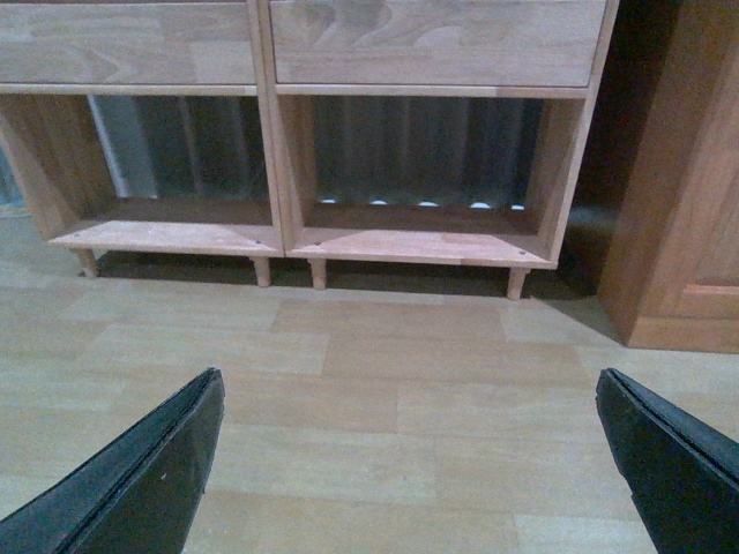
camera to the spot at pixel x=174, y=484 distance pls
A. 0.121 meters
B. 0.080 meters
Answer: B
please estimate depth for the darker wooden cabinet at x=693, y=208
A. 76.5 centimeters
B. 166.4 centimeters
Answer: A
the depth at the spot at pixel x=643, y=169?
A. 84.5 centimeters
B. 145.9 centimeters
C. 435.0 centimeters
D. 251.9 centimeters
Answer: A
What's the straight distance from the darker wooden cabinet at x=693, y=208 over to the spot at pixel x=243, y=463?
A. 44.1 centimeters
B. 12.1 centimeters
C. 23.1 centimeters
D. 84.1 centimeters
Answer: D
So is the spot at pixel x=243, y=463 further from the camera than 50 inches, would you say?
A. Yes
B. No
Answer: B
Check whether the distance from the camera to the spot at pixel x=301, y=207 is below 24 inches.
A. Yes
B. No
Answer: B
